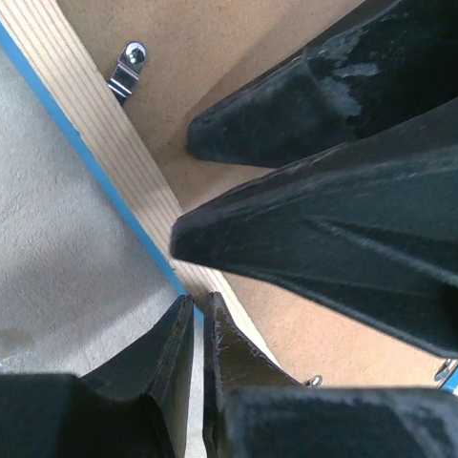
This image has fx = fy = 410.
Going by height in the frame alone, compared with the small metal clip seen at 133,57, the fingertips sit lower.
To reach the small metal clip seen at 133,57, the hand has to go left.
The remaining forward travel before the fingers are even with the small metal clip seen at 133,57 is 4.0 cm.
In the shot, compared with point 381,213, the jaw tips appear lower.
